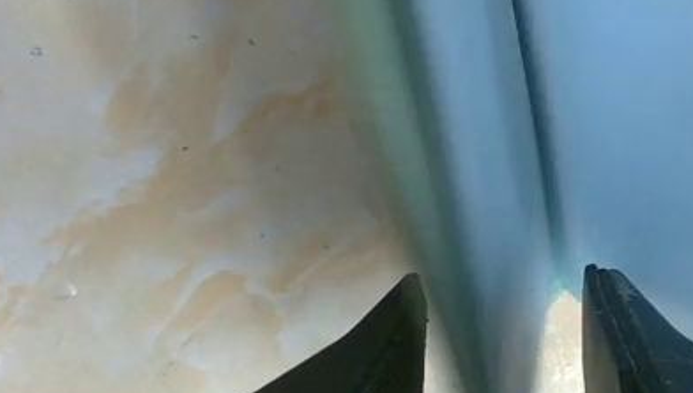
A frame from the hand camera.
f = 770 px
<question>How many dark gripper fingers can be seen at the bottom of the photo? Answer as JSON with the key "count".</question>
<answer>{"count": 2}</answer>
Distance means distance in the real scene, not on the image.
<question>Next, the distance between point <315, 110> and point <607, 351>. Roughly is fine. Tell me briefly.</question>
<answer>~7 centimetres</answer>
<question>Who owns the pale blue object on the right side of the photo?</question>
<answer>The photo doesn't show who owns the pale blue object, so I can't tell.</answer>
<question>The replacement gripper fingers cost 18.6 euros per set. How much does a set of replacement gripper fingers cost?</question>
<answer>A set of replacement gripper fingers costs 18.6 euros.</answer>
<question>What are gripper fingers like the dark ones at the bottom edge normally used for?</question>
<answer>They are normally used for grasping and holding objects.</answer>
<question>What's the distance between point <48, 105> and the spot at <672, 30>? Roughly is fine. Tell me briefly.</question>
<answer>10 centimetres</answer>
